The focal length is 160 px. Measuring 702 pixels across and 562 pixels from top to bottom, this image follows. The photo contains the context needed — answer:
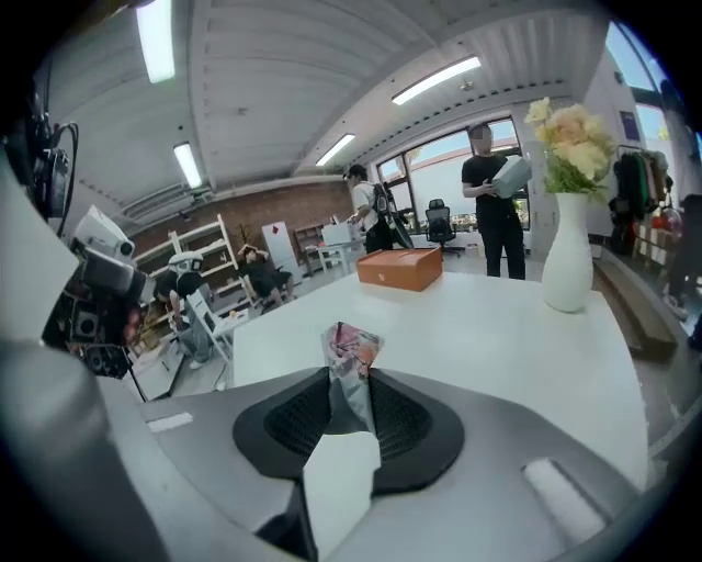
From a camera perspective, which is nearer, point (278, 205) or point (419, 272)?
point (419, 272)

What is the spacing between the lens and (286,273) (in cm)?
263.3

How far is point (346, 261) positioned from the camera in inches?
84.89

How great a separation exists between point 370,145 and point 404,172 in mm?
1050

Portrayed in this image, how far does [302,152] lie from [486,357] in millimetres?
4022

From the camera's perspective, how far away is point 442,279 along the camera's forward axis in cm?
42.5

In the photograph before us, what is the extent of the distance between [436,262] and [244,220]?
162.11 inches

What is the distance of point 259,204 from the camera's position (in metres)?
3.411

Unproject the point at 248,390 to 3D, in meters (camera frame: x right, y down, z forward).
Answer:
(-0.050, 0.051, 0.066)

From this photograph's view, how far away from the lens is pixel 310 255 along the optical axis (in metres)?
4.353

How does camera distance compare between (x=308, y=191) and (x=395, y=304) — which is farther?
(x=308, y=191)

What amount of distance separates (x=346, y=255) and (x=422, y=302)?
1.858 meters

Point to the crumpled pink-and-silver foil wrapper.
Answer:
(351,349)

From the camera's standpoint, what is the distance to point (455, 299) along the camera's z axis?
324 millimetres

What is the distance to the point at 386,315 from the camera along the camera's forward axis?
0.344 m

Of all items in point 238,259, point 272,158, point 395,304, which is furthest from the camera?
point 238,259

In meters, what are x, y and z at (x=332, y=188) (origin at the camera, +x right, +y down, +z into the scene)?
(-0.486, -2.834, 4.413)

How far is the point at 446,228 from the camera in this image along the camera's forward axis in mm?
2925
